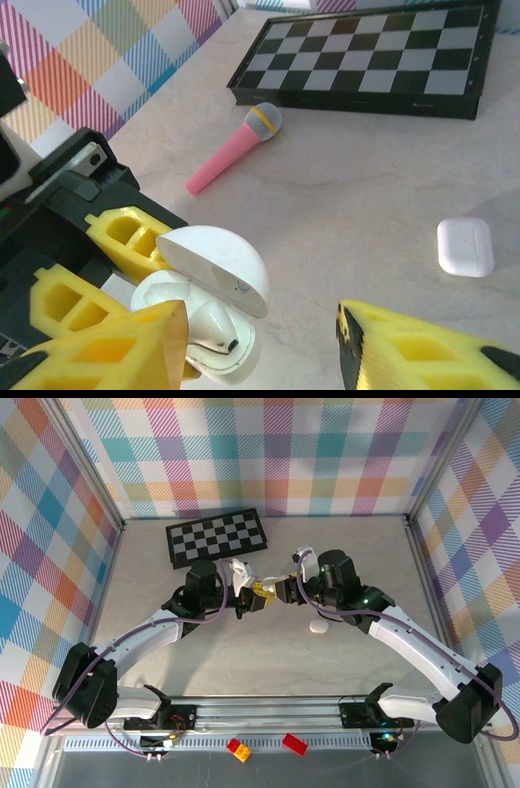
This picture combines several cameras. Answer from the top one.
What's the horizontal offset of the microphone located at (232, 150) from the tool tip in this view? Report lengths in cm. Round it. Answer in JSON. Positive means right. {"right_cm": -4}
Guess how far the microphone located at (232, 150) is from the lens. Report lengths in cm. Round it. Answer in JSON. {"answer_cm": 47}
